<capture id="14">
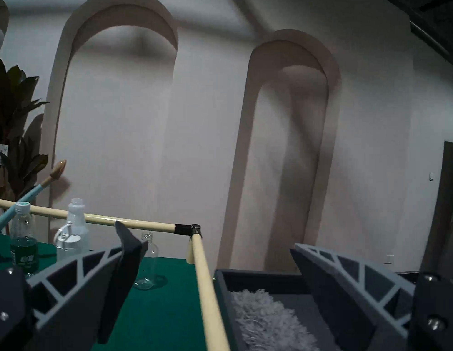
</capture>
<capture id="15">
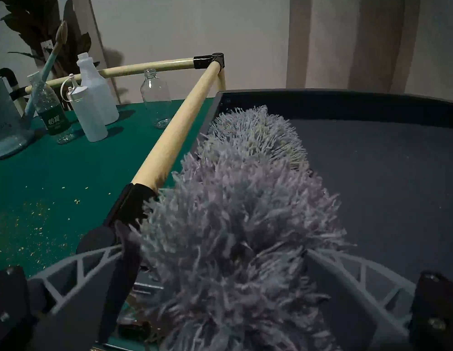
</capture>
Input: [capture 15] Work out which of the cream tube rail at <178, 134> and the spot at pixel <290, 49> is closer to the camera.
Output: the cream tube rail at <178, 134>
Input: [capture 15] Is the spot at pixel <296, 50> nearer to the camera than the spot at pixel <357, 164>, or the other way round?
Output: the spot at pixel <357, 164>
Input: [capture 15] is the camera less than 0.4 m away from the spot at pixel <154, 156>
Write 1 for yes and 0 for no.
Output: 1
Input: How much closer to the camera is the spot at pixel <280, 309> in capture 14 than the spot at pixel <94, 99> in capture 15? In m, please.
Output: 0.20 m
